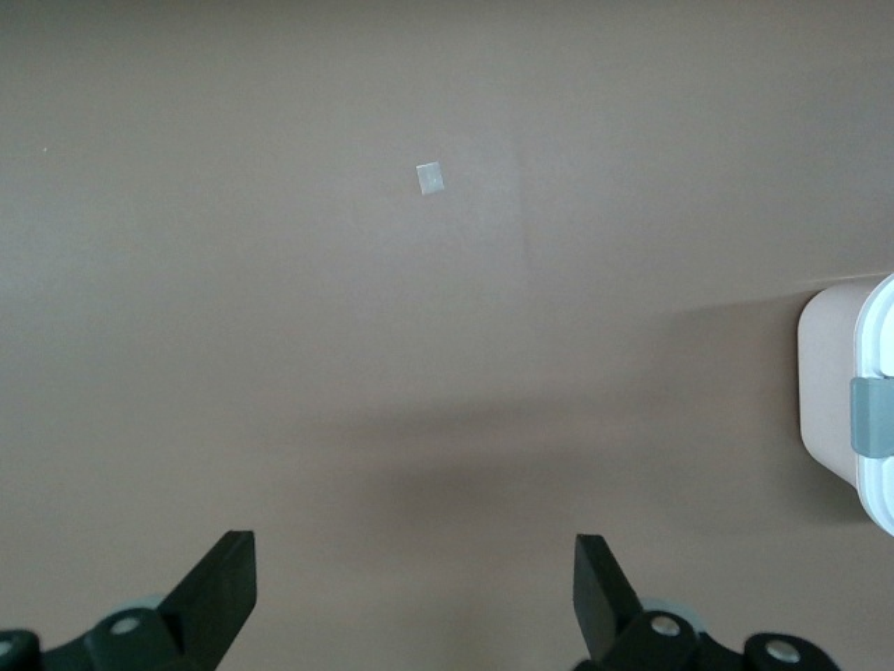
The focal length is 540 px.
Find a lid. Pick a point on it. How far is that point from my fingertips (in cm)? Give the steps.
Where the fingertips would meet: pixel (417, 546), depth ~ 16.4 cm
Lid: pixel (873, 338), depth ~ 42.1 cm
Forward = object depth - fingertip depth = 42.1 - 16.4 = 25.7 cm
Right of the fingertips ~ 34.2 cm
Down from the fingertips ~ -6.4 cm
Total distance = sqrt(forward**2 + right**2 + down**2) = sqrt(25.7**2 + 34.2**2 + (-6.4)**2) = 43.3 cm
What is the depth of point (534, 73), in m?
0.548
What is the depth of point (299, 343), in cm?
59.5
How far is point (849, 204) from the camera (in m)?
0.549
